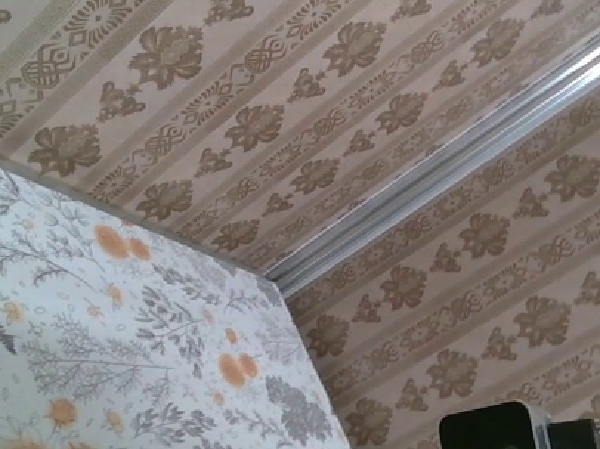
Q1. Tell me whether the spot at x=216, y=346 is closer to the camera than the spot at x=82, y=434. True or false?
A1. False.

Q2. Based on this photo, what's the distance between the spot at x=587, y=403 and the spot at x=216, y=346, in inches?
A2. 17.4

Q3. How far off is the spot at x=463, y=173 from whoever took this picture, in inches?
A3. 32.6

